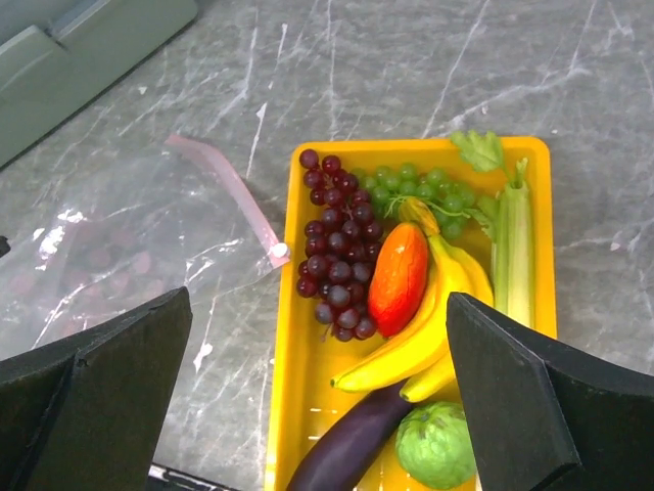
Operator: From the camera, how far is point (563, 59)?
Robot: Around 48.2 centimeters
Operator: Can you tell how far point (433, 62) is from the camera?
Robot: Around 51.3 centimeters
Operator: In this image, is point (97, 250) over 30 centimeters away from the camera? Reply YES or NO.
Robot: YES
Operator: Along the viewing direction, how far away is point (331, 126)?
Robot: Around 52.4 centimeters
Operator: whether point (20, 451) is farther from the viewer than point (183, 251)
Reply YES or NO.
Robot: NO
